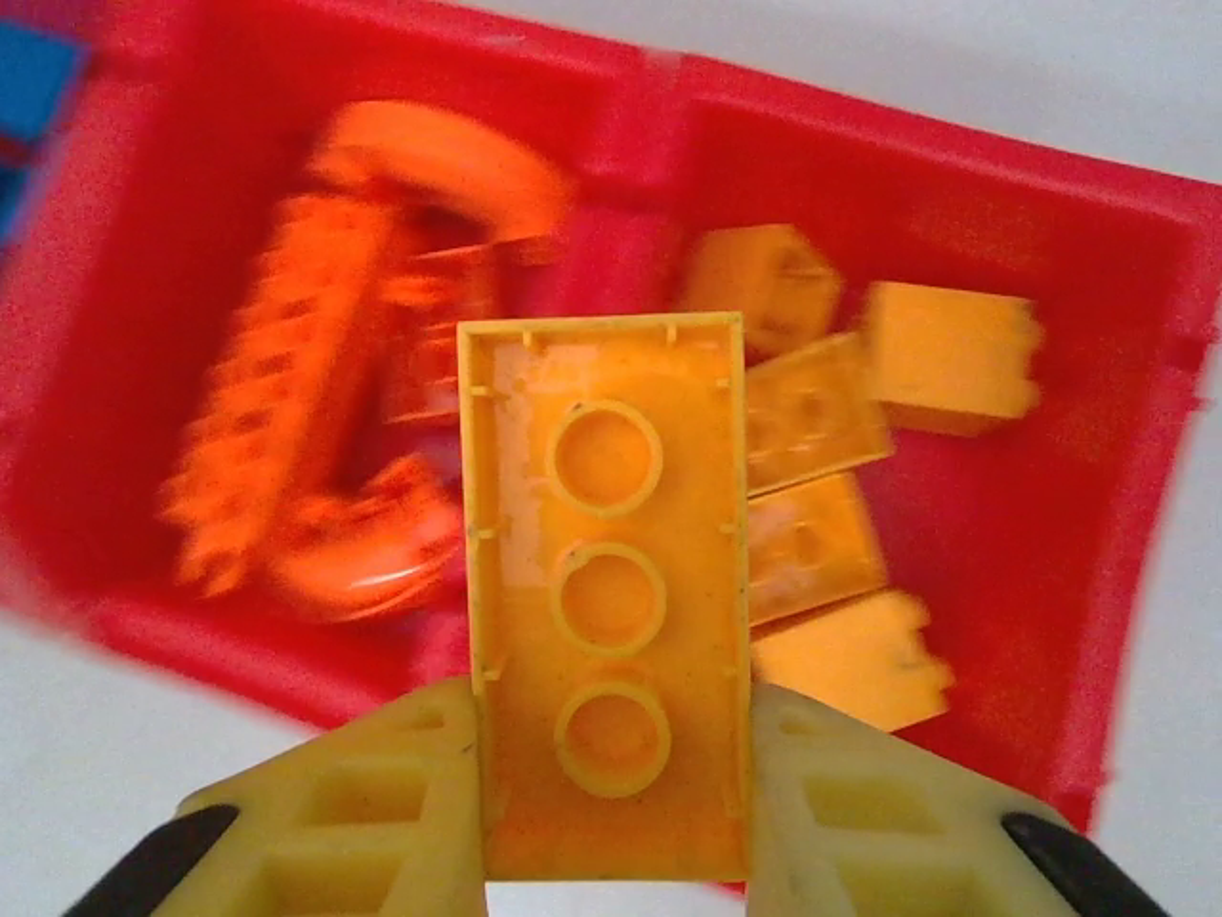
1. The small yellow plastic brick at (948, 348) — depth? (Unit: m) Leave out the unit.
0.191
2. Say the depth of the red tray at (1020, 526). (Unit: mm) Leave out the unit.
175
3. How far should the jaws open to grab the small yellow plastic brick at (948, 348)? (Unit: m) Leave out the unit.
0.040
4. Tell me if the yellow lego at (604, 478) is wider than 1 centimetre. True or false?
True
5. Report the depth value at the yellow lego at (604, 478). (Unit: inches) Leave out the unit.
3.3
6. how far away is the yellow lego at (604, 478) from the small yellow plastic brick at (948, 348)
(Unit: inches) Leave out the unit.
5.6
